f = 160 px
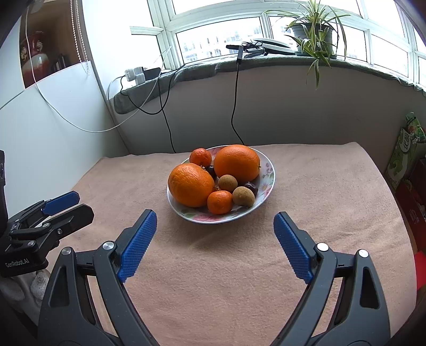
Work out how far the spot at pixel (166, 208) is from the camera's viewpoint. about 10.9 inches
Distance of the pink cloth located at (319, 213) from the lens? about 7.8 inches
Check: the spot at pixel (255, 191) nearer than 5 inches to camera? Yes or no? no
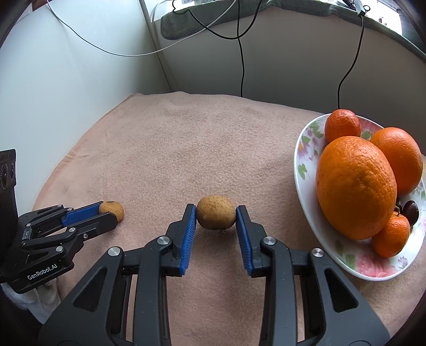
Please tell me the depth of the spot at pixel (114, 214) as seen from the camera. about 5.2 inches
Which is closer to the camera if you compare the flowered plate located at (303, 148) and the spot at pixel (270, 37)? the flowered plate located at (303, 148)
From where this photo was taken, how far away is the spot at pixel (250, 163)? about 6.4 inches
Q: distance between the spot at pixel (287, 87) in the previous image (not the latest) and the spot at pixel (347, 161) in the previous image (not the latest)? about 10.1 inches
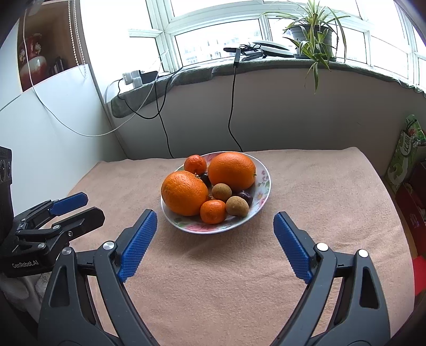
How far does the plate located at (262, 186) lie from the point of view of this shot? about 9.4 inches
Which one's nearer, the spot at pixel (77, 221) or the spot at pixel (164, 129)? the spot at pixel (77, 221)
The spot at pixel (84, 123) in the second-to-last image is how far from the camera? about 11.1 inches
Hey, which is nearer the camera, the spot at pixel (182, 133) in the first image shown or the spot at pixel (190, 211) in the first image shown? the spot at pixel (190, 211) in the first image shown
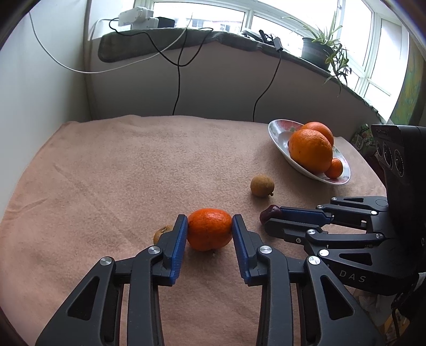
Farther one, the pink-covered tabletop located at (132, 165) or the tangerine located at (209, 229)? the pink-covered tabletop
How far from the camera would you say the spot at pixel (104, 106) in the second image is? about 12.6 inches
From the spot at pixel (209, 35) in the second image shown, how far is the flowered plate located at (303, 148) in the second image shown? about 13.8 inches
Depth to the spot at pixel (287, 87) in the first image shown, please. about 15.0 inches
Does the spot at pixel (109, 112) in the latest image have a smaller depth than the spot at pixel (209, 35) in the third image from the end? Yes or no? no
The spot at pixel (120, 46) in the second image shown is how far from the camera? about 11.1 inches
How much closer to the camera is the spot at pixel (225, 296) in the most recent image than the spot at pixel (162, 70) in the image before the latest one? 36.4 inches
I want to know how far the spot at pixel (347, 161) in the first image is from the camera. about 9.9 inches
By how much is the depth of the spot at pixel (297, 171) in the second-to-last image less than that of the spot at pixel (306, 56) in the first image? 1.7 inches
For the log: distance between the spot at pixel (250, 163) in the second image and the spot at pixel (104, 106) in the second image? about 14.8 inches
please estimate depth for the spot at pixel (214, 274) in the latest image about 4.7 inches
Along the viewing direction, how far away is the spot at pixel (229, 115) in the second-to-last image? about 17.9 inches
